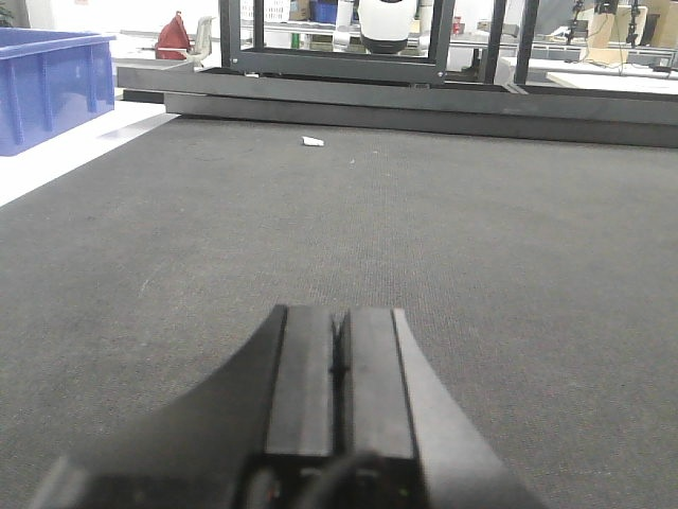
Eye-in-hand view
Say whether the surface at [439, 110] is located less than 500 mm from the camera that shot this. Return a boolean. false
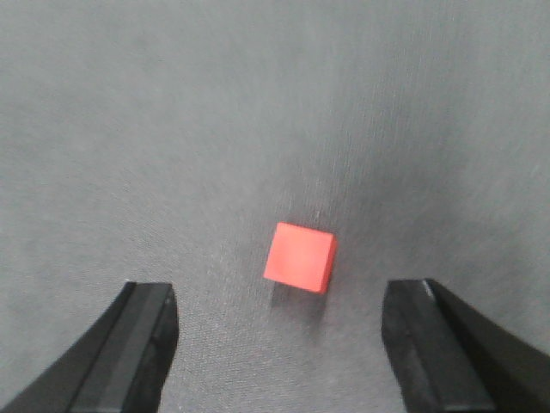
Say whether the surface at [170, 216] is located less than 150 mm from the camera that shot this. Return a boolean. false
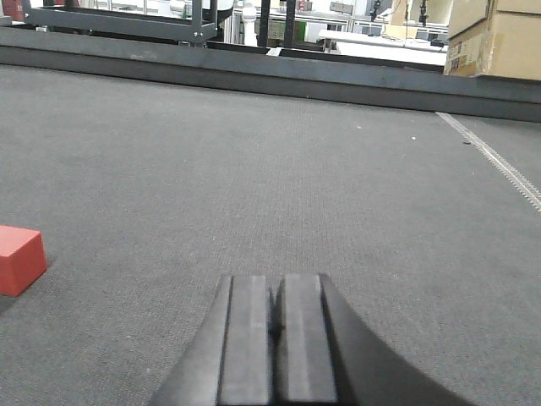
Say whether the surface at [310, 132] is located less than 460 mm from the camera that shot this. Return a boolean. false
